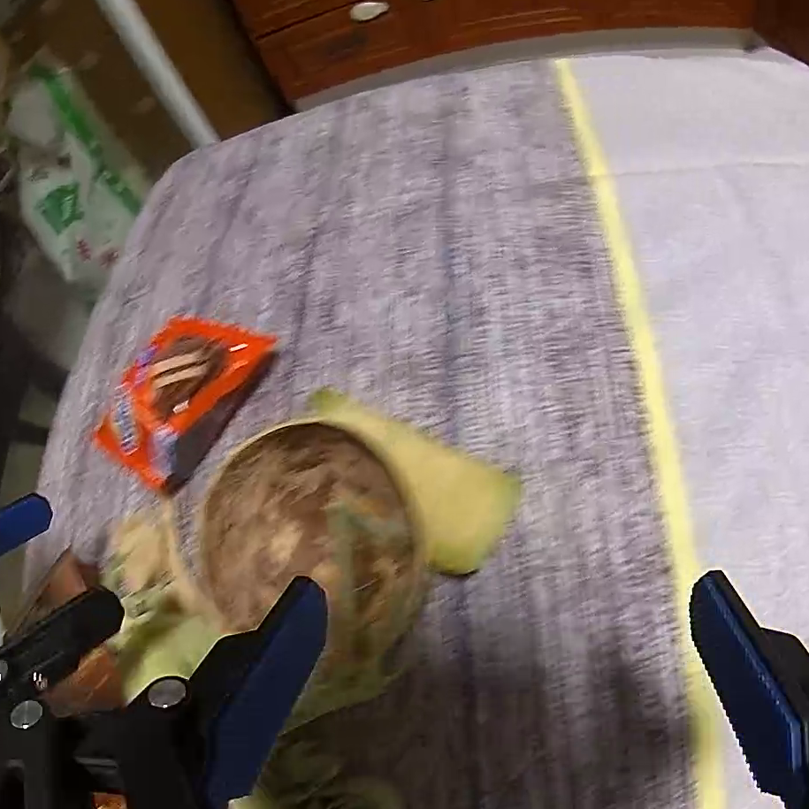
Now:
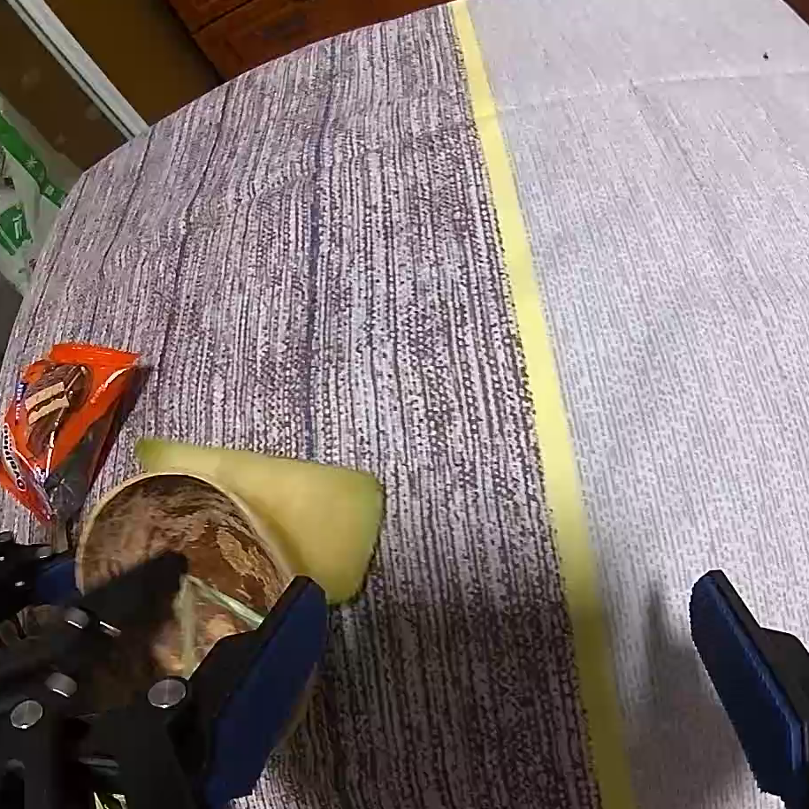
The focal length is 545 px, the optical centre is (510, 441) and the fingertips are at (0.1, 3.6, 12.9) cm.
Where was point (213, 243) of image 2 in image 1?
[344, 249]
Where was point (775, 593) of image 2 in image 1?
out of view
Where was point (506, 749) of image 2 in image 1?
[620, 687]
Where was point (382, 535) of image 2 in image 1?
[520, 511]
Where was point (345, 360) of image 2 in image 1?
[486, 366]
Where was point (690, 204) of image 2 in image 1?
[765, 269]
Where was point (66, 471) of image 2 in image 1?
[186, 438]
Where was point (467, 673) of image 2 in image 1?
[592, 623]
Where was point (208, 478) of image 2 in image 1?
[366, 437]
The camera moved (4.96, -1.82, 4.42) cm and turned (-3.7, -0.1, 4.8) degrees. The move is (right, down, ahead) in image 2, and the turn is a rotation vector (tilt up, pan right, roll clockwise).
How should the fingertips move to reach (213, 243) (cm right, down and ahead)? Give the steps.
Match in image 1: (344, 249)
Lens distortion: too large to triangulate
Depth by eye: about 24.1 cm
Right of the camera: about -15.5 cm
Down from the camera: about -10.3 cm
Offset = (right, down, depth) - fingertips = (-15.5, -10.3, 24.1) - (0.1, 3.6, 12.9) = (-15.6, -13.9, 11.2) cm
Would the fingertips close on that exact spot? no
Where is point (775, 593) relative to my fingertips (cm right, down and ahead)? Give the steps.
Match in image 1: out of view, so can't triangulate
Depth by eye: about 14.6 cm
Right of the camera: about 8.0 cm
Down from the camera: about 4.6 cm
Offset = (right, down, depth) - fingertips = (8.0, 4.6, 14.6) - (0.1, 3.6, 12.9) = (7.9, 1.0, 1.7) cm
Would the fingertips close on that exact spot? no
